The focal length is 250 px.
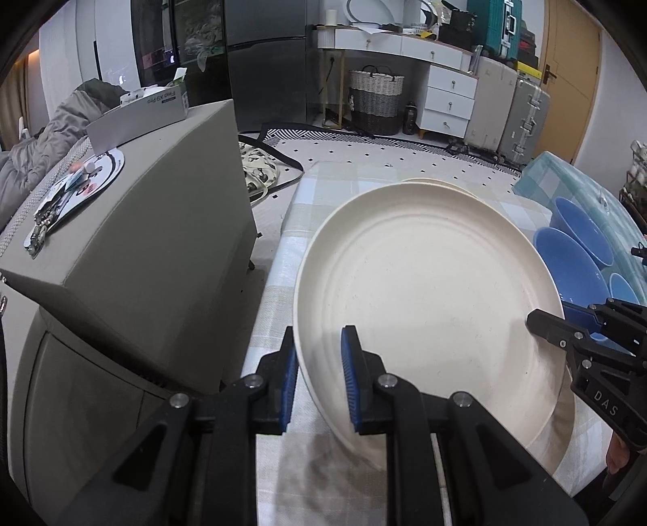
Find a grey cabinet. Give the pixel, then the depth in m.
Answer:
(142, 251), 0.207 m

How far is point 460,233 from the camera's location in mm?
172

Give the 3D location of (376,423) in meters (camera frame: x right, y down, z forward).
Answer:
(0.017, 0.046, 0.062)

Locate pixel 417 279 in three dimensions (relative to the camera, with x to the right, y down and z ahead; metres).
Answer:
(0.062, 0.007, 0.152)

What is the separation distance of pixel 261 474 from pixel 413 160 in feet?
4.71

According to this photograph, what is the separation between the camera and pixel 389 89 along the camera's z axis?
1186 millimetres

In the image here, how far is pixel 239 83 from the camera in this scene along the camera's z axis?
1.20 m

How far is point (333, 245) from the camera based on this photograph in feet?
0.48

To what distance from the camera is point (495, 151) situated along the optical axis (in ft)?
4.39

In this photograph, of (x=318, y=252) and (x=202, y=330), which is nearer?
(x=318, y=252)

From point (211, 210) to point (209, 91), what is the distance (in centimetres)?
160.9

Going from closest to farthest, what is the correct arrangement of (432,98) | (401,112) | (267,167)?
(267,167) < (432,98) < (401,112)

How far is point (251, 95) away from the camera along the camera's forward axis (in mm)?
1274

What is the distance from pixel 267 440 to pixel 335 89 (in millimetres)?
1965

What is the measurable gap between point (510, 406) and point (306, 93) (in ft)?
5.44

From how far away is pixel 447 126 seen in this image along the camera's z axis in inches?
51.60

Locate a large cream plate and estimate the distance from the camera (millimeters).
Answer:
[429,295], 147 millimeters

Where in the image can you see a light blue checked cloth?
(582,190)

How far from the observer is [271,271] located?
28.1 cm

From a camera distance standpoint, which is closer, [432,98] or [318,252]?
[318,252]
